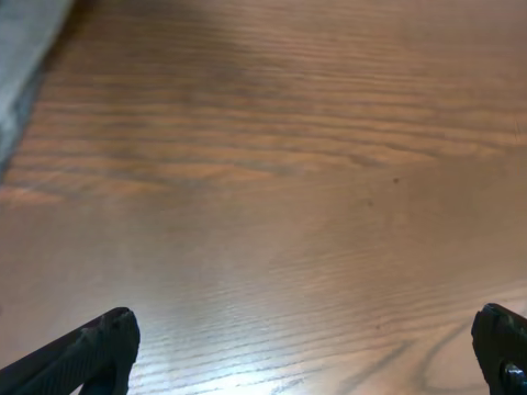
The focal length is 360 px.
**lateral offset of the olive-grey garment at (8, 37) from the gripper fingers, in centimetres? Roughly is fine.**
17 centimetres left or so.

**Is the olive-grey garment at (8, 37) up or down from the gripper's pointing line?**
It's up.

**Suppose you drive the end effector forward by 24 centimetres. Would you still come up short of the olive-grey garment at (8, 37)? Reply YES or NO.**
NO

